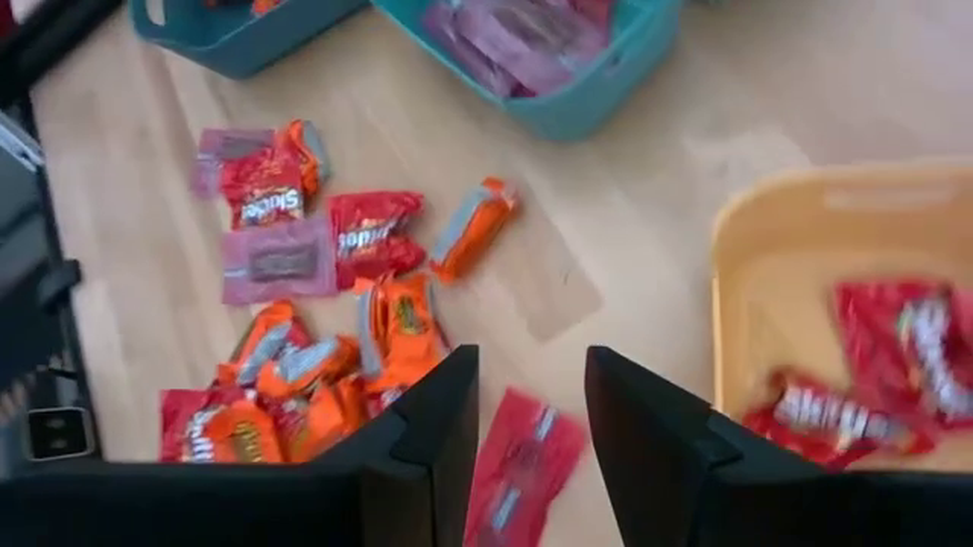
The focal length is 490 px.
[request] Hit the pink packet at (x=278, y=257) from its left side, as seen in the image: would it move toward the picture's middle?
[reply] yes
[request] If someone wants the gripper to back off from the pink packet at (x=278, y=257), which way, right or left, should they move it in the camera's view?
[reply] right
